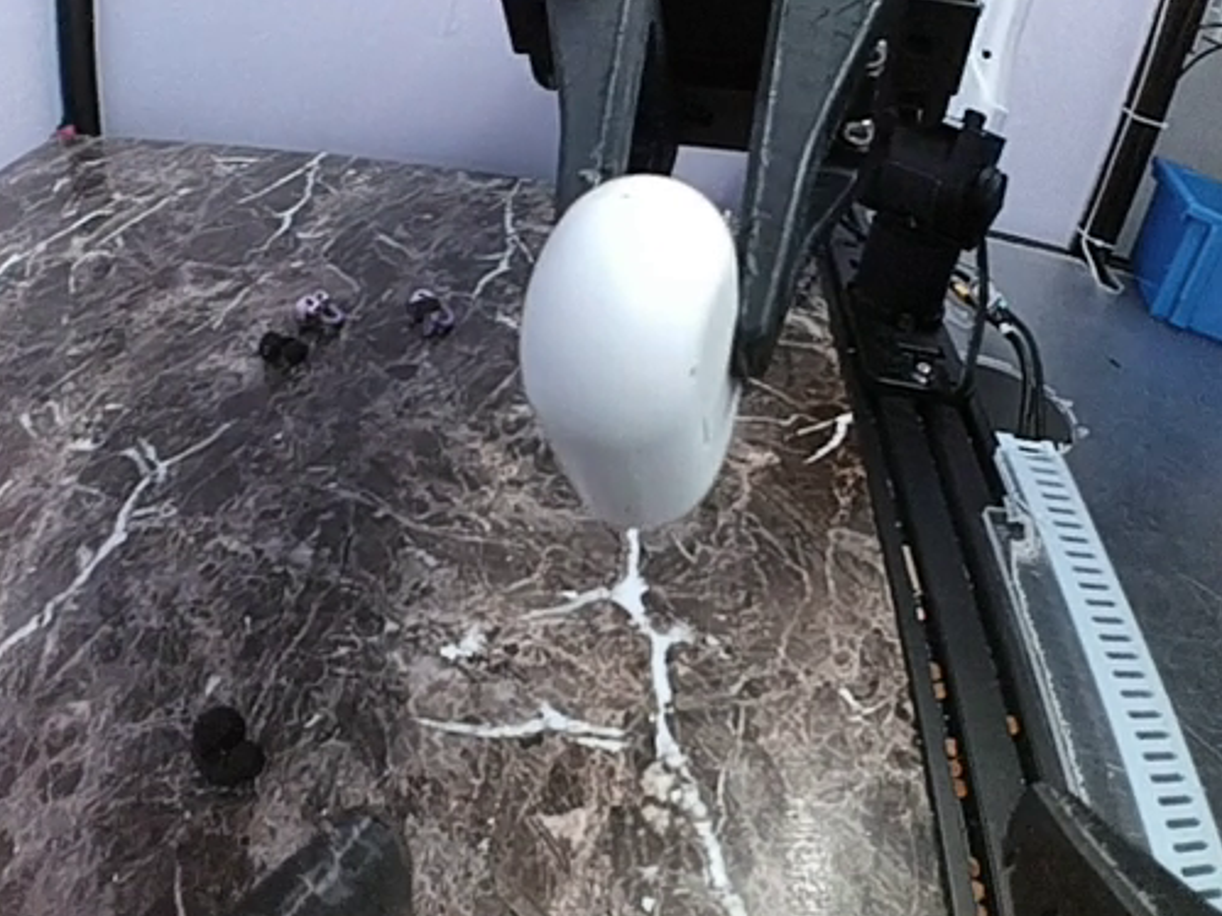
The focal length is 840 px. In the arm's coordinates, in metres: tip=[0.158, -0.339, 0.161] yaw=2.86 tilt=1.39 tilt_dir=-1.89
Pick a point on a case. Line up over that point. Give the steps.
Case: pixel (637, 344)
Going straight down, the gripper lands: below the picture
Gap right in the picture ≈ -0.017 m
Gap up in the picture ≈ 0.041 m
Picture right, in the arm's axes = (cos(yaw), sin(yaw)) = (cos(2.86), sin(2.86)) = (-0.961, 0.278)
Picture up, in the arm's axes = (-sin(yaw), cos(yaw)) = (-0.278, -0.961)
Move = gap right * picture right + gap up * picture up = -0.017 * (-0.961, 0.278) + 0.041 * (-0.278, -0.961) = (0.005, -0.044) m
Target = tip + move = (0.158, -0.339) + (0.005, -0.044) = (0.163, -0.383) m
Distance to move = sqrt(0.005^2 + (-0.044)^2) = 0.044 m
Lined up already (within 0.02 m)? 0.044 >= 0.02, so no
